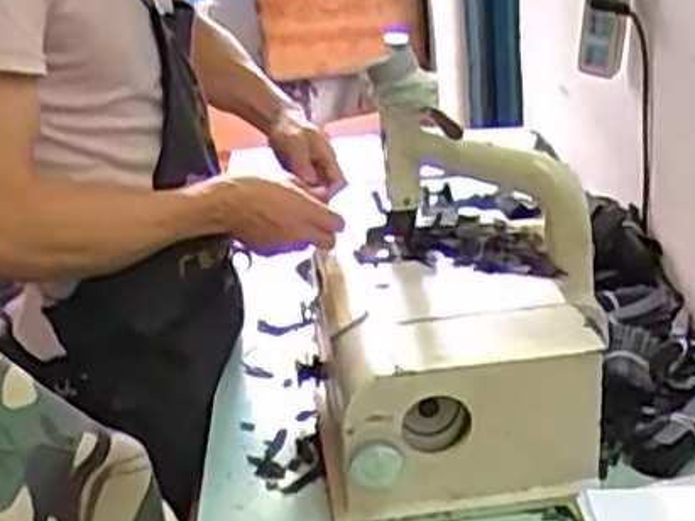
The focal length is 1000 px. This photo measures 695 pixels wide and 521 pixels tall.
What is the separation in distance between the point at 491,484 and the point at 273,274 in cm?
43.7

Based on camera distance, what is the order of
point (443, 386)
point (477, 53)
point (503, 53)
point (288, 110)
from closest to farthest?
point (443, 386)
point (288, 110)
point (503, 53)
point (477, 53)

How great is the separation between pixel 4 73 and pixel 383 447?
0.400 meters

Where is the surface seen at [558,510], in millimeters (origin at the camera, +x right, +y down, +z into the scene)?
(177, 209, 829)

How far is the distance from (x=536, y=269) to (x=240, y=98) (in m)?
0.381

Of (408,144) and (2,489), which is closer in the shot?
(2,489)

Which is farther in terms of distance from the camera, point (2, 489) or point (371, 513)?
point (371, 513)

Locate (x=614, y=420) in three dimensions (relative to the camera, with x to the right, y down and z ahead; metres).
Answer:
(0.244, 0.146, 0.901)

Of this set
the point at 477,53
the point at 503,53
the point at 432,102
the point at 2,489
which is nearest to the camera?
the point at 2,489

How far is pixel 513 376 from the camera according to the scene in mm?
790

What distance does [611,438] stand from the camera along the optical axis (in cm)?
89.2

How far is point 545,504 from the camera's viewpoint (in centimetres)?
82.7

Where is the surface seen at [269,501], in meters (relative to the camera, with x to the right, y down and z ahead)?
(-0.066, 0.207, 0.861)

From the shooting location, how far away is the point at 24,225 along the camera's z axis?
0.752m

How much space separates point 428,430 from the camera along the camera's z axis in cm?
82.3

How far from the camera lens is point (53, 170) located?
0.843 meters

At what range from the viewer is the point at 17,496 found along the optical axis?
310 millimetres

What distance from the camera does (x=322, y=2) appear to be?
2.689 meters

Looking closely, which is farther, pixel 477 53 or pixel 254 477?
pixel 477 53

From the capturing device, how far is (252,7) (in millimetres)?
2704

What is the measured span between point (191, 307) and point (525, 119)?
0.780 meters

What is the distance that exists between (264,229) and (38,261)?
0.706ft

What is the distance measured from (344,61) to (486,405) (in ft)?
6.192
